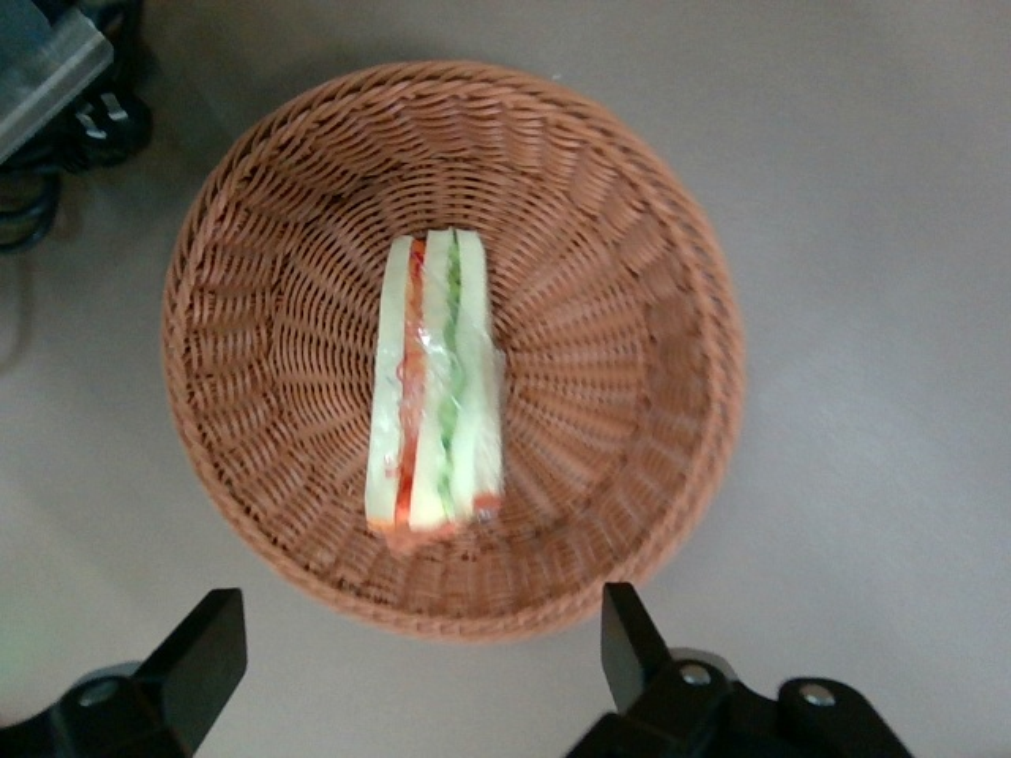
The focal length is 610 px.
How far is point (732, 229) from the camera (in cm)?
31.8
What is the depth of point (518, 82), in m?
0.267
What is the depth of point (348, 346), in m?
0.346
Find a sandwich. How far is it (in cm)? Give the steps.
Position in the image: (430, 387)
Endpoints: (373, 390), (499, 390)
Apparent span = 499 - 373 = 126 px
Real span ≈ 5.6 cm
Depth = focal length × real span / apparent span = 610 × 5.6 / 126 = 27.1 cm
